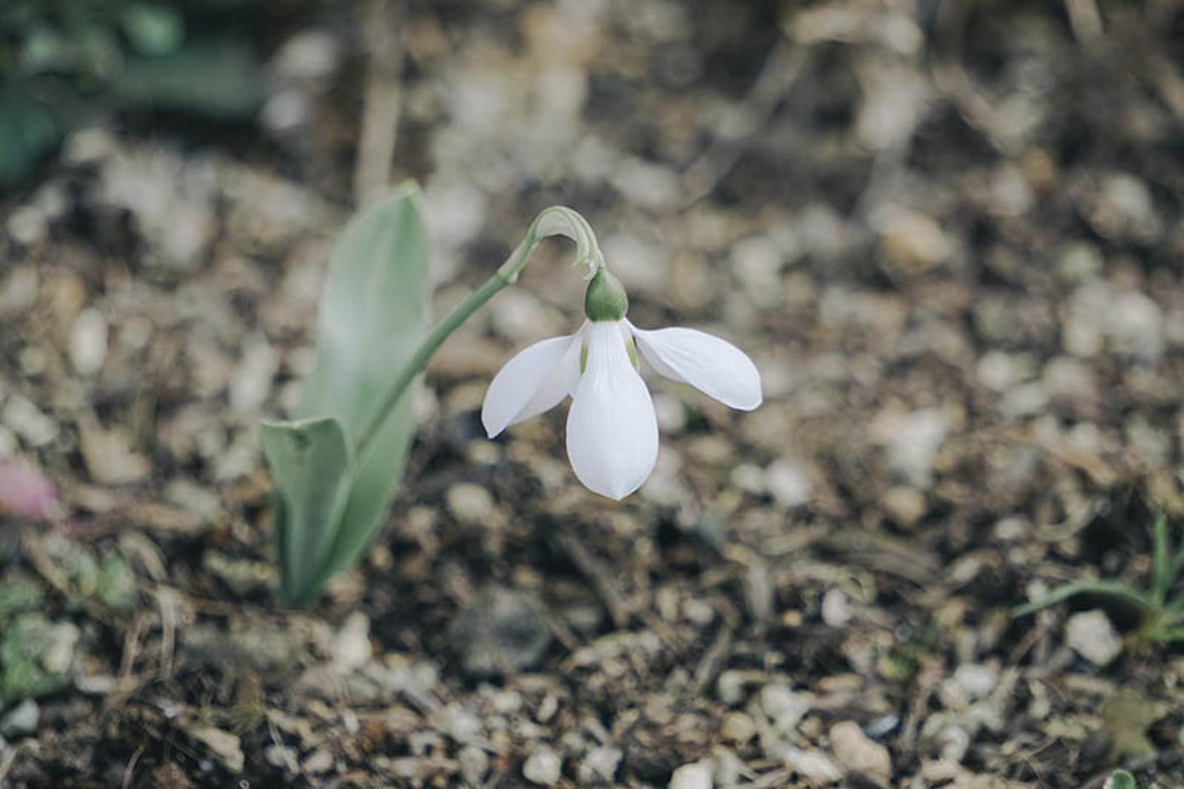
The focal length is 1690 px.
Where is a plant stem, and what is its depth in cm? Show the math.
Location: (478, 298)
Endpoints: (354, 449), (579, 215)
Size in the image = sqrt((579 - 354)^2 + (449 - 215)^2) = 325 px
Physical size ≈ 4.5 cm
Distance from the camera = focal length * physical size / size in the image = 1690 * 4.5 / 325 = 23.4 cm
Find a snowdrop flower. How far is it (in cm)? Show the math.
Location: (614, 385)
Endpoints: (481, 409), (754, 364)
Size in the image = sqrt((754 - 481)^2 + (409 - 364)^2) = 277 px
Physical size ≈ 3.7 cm
Distance from the camera = focal length * physical size / size in the image = 1690 * 3.7 / 277 = 22.6 cm
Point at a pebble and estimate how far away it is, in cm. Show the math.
Location: (499, 632)
Endpoints: (455, 649), (543, 616)
Size in the image = sqrt((543 - 455)^2 + (649 - 616)^2) = 94 px
Physical size ≈ 1.6 cm
Distance from the camera = focal length * physical size / size in the image = 1690 * 1.6 / 94 = 28.8 cm
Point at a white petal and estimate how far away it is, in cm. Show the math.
Location: (611, 418)
Endpoints: (606, 321), (617, 499)
Size in the image = sqrt((617 - 606)^2 + (499 - 321)^2) = 178 px
Physical size ≈ 2.3 cm
Distance from the camera = focal length * physical size / size in the image = 1690 * 2.3 / 178 = 21.8 cm
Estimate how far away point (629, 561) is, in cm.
29.1
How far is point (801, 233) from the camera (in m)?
0.362
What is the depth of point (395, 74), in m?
0.368
